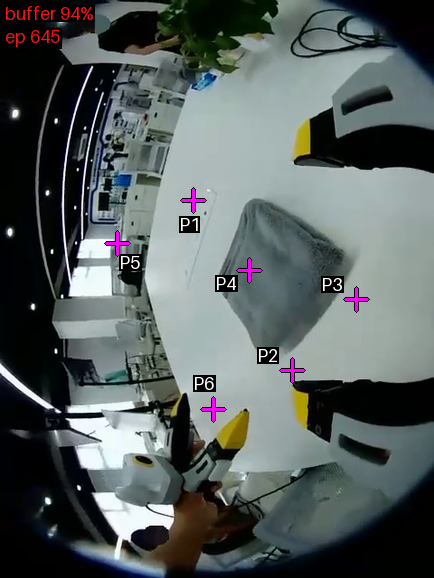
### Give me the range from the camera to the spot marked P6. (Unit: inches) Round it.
~18 in

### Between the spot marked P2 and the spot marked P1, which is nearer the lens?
the spot marked P2

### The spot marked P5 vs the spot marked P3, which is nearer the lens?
the spot marked P3

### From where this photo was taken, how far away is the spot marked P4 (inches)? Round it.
~11 in

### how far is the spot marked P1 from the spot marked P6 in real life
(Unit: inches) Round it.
~24 in

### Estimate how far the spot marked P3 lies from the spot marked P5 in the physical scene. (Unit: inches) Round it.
~118 in

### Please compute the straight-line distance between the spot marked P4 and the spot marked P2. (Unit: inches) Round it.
~7 in

